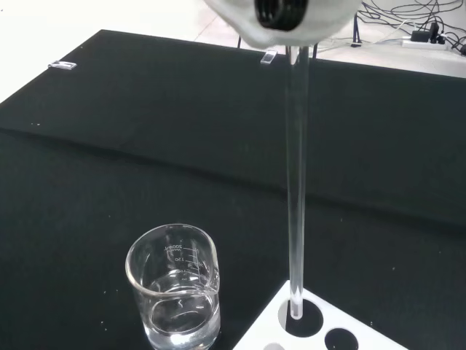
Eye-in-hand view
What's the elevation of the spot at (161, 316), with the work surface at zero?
approximately 5.5cm
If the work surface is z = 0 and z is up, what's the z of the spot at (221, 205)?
approximately 0.0cm
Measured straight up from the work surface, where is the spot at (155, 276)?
approximately 4.9cm
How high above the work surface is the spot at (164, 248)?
approximately 7.4cm
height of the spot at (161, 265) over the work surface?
approximately 5.8cm
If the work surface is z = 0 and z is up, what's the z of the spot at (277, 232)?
approximately 0.0cm
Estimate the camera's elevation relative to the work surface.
approximately 36.4cm
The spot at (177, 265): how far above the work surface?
approximately 5.0cm
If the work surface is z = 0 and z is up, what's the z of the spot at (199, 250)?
approximately 7.5cm
